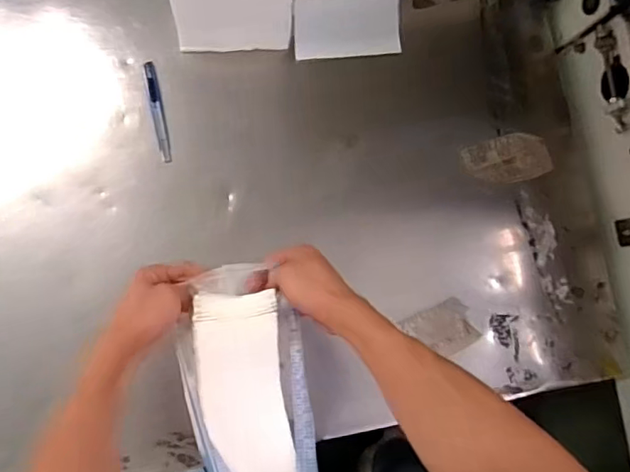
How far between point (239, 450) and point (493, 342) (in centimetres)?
41.3

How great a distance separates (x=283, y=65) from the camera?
766 millimetres

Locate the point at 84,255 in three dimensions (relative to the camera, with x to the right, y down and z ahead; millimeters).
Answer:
(-322, 27, 696)

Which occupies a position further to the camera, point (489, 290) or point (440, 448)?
point (489, 290)

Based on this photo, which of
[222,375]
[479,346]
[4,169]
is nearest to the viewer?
[222,375]

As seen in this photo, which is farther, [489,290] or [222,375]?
[489,290]

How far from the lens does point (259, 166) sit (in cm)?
75.5

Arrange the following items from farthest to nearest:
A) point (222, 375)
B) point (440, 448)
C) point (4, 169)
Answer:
point (4, 169) → point (222, 375) → point (440, 448)

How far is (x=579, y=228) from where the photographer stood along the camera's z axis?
86.3cm

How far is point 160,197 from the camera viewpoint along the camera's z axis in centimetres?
72.2

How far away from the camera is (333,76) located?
0.784 meters

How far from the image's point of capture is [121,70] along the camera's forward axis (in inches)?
28.27

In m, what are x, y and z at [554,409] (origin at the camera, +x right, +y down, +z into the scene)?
(0.619, 0.459, 1.438)

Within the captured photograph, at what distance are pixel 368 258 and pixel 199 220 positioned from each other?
0.819ft

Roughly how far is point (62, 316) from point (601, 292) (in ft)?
2.524

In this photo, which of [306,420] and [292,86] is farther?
[292,86]

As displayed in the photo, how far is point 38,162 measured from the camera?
27.32 inches

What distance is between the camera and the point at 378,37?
30.80 inches

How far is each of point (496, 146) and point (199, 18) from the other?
462 mm

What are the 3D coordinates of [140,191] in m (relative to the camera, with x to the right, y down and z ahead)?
(-0.249, -0.062, 0.718)

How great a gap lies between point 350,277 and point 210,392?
30.1cm

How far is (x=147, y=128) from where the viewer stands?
72.4 centimetres

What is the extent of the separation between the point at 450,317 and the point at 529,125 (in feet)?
1.186
